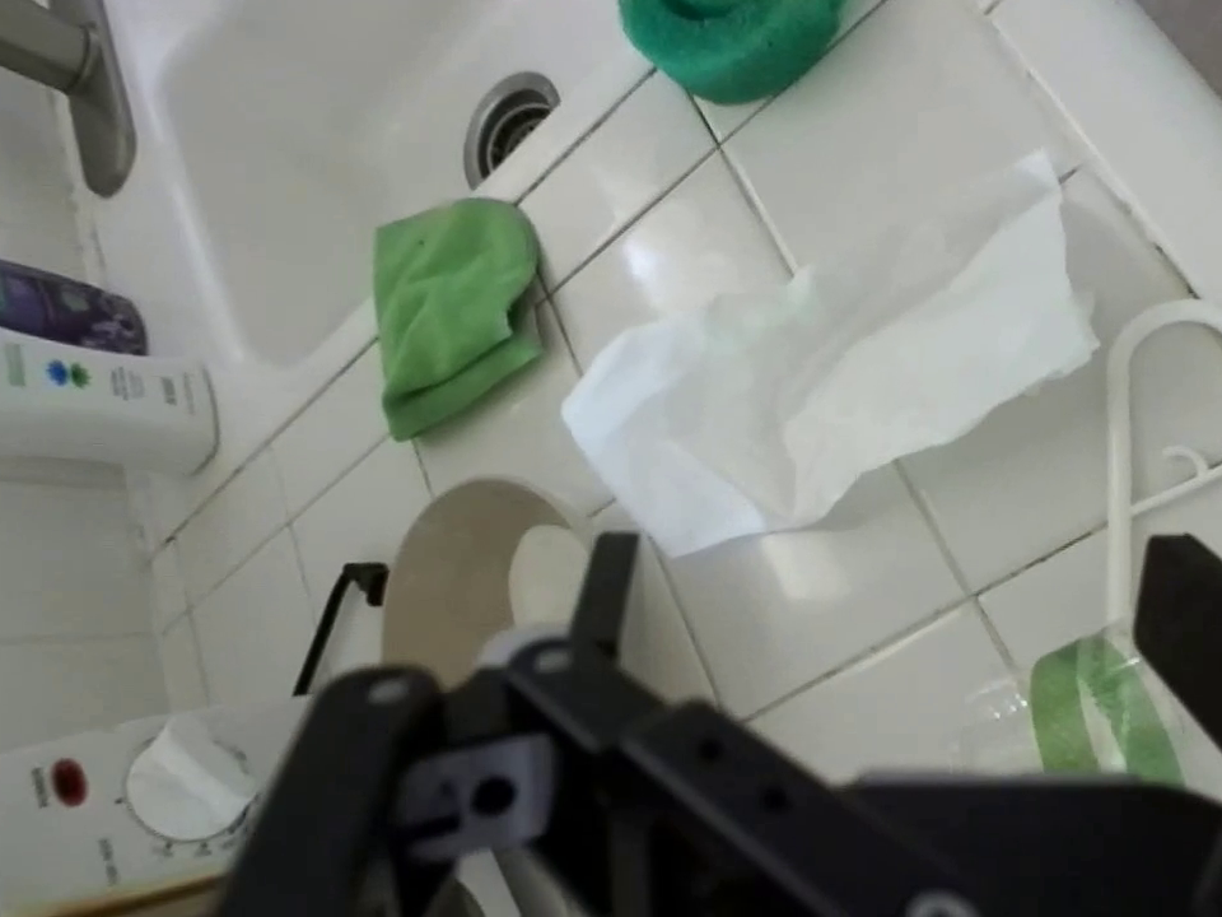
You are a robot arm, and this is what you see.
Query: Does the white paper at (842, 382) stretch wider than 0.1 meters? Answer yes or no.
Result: No
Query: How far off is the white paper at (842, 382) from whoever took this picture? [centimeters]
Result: 35.0 centimeters
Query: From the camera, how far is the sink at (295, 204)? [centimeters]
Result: 75.8 centimeters
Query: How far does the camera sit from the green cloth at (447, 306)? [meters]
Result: 0.459 meters
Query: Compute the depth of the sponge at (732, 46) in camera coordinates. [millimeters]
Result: 374 millimeters
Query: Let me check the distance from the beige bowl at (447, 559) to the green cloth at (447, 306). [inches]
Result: 5.2 inches
